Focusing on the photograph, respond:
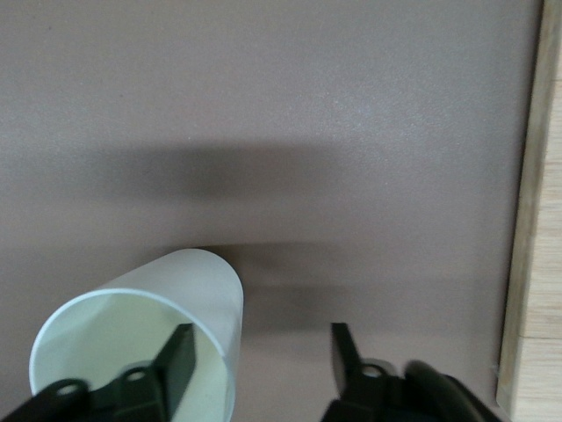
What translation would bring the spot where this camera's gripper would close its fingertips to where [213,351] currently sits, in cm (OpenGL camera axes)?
(-2.5, -1.3, -1.3)

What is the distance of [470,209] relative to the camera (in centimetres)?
18.2

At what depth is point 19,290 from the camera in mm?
206

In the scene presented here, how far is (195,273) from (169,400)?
50 mm

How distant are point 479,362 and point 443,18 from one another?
0.624ft

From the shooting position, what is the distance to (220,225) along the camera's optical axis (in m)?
0.191

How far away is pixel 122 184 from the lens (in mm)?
189

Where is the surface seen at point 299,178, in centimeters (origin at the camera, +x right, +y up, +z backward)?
(0.9, 1.9, -18.4)

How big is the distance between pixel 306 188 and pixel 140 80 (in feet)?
0.343

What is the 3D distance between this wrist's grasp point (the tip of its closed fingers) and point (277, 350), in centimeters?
4.7

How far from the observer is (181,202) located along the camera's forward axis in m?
0.190

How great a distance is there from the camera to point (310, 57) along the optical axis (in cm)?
17.2

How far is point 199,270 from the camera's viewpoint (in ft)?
0.517

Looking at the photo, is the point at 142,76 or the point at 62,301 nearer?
the point at 142,76

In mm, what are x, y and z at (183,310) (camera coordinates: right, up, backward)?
(-33, -33, -114)

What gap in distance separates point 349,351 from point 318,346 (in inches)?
3.11

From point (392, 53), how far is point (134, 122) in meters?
0.140

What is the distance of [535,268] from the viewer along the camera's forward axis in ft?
0.566

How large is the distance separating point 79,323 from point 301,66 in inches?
6.17

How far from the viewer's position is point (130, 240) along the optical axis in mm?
196

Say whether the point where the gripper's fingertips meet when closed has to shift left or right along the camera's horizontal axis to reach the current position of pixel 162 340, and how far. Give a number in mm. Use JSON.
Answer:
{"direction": "left", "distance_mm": 58}

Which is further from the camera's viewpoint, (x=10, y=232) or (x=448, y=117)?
(x=10, y=232)

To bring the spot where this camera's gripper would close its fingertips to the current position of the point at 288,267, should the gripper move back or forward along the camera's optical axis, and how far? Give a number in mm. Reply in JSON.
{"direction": "forward", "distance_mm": 30}

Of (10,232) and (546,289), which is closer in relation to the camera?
(546,289)

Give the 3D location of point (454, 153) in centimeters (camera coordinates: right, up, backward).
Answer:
(9.0, 3.1, -17.7)
